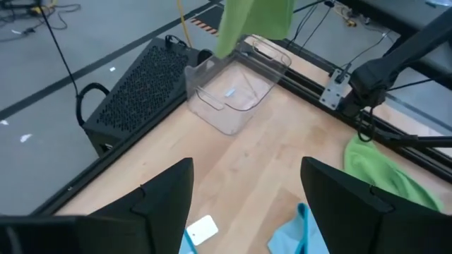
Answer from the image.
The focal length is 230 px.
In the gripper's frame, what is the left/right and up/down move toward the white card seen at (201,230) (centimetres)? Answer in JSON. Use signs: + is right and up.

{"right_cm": -5.8, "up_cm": -25.3}

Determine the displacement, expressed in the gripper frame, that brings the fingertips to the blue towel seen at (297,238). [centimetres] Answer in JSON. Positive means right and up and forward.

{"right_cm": 11.3, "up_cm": -26.5, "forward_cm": 21.6}

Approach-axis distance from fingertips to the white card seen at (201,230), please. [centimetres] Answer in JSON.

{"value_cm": 22.4}

